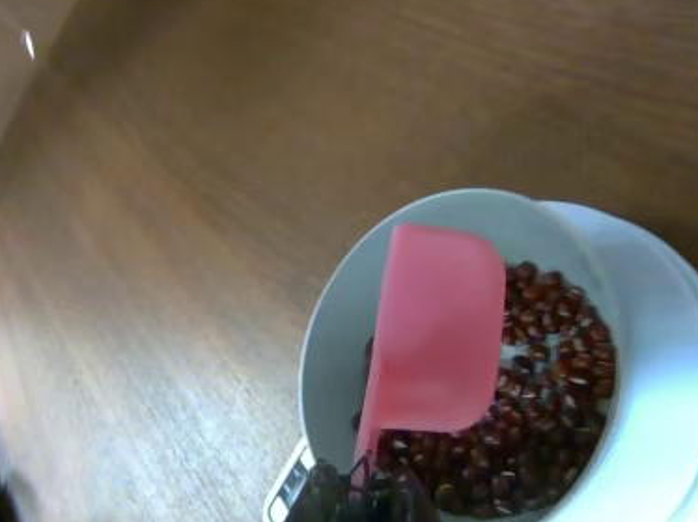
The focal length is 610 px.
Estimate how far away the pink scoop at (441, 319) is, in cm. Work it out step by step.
True size ≈ 4.3 cm
Endpoints: (423, 430), (456, 231)
Size in the image = √((456 - 423)² + (430 - 231)²) = 202 px
Distance = focal length · true size / size in the image = 610 · 4.3 / 202 = 13.0 cm
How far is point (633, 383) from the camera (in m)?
0.202
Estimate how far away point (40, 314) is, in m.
0.596
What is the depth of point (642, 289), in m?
0.210
